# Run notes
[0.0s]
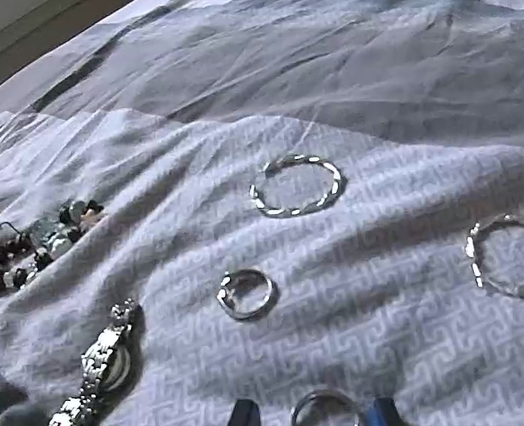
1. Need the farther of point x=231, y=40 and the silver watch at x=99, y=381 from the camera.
point x=231, y=40
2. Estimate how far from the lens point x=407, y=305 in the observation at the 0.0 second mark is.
around 12.6 centimetres
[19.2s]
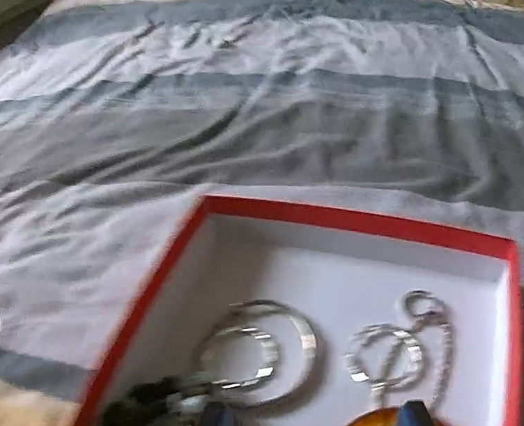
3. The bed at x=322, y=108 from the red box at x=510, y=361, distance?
around 33.1 centimetres
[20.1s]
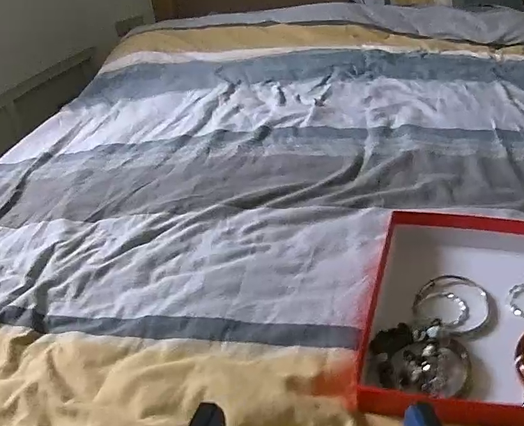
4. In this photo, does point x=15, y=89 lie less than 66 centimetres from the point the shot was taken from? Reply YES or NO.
NO
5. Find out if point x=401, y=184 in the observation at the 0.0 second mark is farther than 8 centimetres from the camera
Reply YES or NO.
YES
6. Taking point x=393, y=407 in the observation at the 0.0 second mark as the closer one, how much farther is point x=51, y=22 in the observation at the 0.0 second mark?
around 107.3 centimetres
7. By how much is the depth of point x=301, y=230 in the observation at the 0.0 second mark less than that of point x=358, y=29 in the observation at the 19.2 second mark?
53.6 centimetres
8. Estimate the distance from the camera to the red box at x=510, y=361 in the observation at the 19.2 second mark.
around 17.6 centimetres
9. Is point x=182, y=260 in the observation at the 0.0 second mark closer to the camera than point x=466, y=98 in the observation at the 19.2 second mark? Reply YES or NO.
YES
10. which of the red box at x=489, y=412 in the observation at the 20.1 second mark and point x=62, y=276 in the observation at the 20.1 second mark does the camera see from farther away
point x=62, y=276 in the observation at the 20.1 second mark
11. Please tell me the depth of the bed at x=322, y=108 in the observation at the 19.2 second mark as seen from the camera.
around 44.6 centimetres
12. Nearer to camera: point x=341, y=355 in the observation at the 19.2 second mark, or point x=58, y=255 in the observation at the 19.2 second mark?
point x=341, y=355 in the observation at the 19.2 second mark
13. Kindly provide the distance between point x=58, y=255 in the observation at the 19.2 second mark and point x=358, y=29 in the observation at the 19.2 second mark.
around 61.5 centimetres
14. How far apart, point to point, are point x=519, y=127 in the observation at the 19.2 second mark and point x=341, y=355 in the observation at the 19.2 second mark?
around 33.7 centimetres
